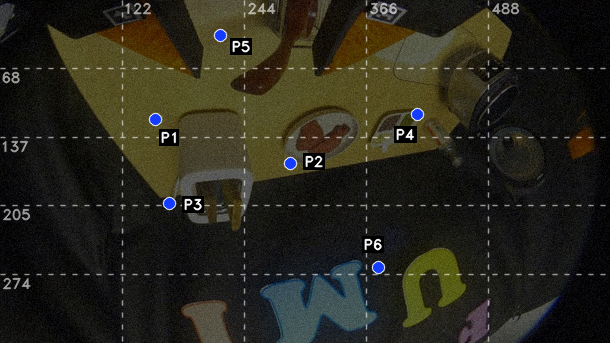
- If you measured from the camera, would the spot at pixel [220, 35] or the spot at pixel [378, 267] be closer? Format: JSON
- {"result": "spot at pixel [220, 35]"}
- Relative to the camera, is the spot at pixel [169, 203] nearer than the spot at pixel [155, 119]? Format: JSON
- {"result": false}
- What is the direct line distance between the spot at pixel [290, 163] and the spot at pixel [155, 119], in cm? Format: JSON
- {"result_cm": 40.5}
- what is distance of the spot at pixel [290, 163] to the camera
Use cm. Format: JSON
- {"result_cm": 67.2}
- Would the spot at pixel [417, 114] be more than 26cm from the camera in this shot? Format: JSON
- {"result": true}
